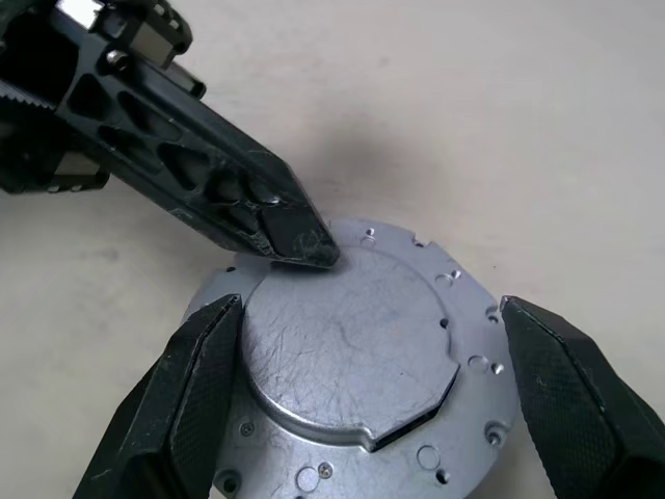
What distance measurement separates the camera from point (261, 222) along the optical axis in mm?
107

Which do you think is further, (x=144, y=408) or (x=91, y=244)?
(x=91, y=244)

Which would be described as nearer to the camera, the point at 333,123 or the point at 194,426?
the point at 194,426

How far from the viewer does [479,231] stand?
156mm

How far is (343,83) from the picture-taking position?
21.9 centimetres

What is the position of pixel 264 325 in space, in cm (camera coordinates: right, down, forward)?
(-1.5, 1.9, 10.1)

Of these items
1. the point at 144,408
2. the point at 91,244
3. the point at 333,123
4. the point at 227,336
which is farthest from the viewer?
the point at 333,123

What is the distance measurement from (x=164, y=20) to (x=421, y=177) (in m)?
0.111

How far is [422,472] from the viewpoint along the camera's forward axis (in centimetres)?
8.0

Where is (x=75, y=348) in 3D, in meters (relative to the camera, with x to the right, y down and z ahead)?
(-0.073, 0.030, 0.119)

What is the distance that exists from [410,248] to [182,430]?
7.7cm

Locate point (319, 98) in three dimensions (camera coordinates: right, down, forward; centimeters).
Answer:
(-0.3, -7.7, 21.0)

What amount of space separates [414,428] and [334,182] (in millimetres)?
109

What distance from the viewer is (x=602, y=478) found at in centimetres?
6.3

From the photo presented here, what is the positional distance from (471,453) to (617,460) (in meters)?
0.029

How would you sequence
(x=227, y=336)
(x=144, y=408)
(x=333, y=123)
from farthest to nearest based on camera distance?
(x=333, y=123) → (x=227, y=336) → (x=144, y=408)

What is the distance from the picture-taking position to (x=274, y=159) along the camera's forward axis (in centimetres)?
10.2

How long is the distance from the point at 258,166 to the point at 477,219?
9.7 cm

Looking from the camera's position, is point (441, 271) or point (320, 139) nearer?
point (441, 271)

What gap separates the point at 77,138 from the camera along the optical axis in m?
0.100

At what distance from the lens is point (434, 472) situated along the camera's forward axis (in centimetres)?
8.1

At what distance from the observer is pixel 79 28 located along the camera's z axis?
0.089 m
